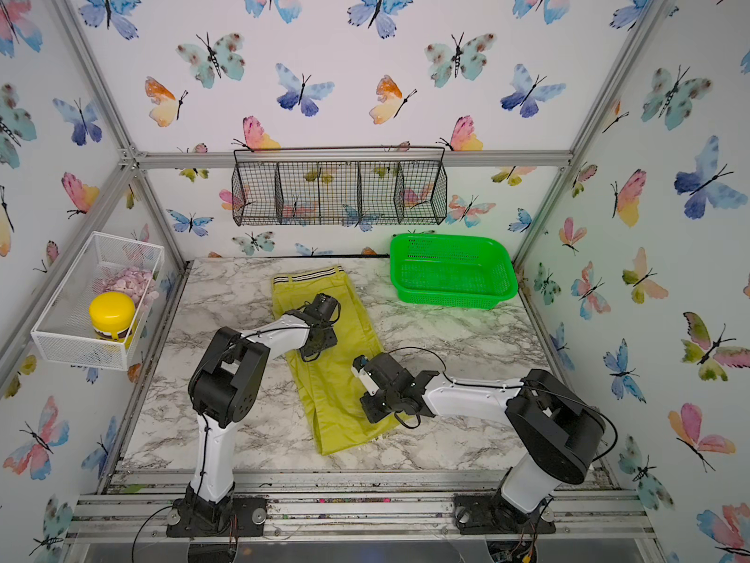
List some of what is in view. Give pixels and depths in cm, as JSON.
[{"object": "yellow lidded jar", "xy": [111, 313], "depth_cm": 64.4}, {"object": "pink item in basket", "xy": [140, 285], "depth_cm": 70.0}, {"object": "aluminium front rail", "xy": [128, 504], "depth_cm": 78.1}]
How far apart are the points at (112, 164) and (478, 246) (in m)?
1.096
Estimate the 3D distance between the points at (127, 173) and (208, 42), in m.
0.383
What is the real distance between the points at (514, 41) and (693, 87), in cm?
34.0
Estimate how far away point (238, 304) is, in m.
1.119
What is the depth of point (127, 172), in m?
0.925
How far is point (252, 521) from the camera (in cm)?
74.6
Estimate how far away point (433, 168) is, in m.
0.950
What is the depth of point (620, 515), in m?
0.763
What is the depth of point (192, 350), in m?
1.018
